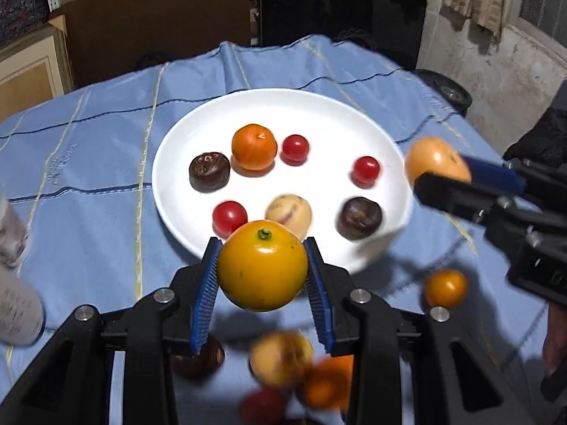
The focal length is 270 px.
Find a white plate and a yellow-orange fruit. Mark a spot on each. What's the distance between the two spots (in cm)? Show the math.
White plate: at (177, 171), depth: about 26.5 cm
Yellow-orange fruit: at (263, 270), depth: about 9.0 cm
Difference across the image: about 9.4 cm
Depth difference = 26.5 - 9.0 = 17.5 cm
Straight-line distance = sqrt(difference across the image^2 + depth difference^2) = sqrt(9.4^2 + 17.5^2) = 19.9 cm
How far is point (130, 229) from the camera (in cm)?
23.7
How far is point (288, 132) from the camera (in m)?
0.327
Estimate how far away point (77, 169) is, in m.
0.290
